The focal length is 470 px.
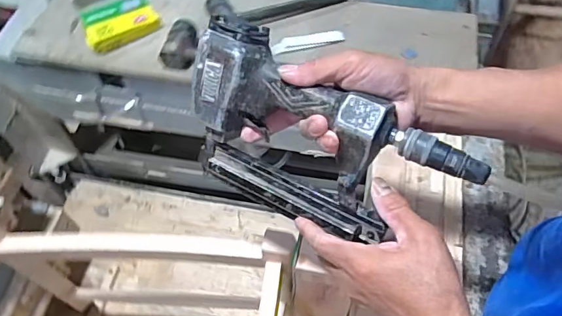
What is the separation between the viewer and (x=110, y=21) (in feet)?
2.753

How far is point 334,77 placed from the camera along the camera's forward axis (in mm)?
418

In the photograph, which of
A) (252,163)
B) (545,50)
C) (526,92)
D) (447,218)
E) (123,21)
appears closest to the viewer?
(526,92)

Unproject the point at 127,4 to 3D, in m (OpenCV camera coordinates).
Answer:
(-0.275, -0.277, 0.856)

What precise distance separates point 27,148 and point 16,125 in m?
0.061

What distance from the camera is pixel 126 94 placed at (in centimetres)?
91.1

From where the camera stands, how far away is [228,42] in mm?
437

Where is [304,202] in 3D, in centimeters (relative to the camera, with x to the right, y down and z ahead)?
(2.3, 4.4, 46.2)

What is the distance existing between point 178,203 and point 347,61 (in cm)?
83.0

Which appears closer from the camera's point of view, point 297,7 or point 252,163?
point 252,163

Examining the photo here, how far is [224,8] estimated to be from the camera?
0.863 m

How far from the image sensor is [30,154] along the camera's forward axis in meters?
1.069

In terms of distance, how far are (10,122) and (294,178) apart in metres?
0.802

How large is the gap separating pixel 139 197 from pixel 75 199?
0.162 m

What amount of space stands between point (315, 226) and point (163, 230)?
2.459 ft

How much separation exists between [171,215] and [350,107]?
824 millimetres

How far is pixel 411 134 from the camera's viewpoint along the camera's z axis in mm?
396

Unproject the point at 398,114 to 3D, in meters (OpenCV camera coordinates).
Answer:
(0.106, -0.039, 0.423)

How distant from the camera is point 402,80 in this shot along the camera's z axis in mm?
415

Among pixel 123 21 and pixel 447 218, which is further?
pixel 123 21

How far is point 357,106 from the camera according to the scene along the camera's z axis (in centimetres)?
39.8

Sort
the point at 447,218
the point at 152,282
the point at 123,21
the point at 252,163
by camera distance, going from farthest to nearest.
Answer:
the point at 152,282
the point at 123,21
the point at 447,218
the point at 252,163
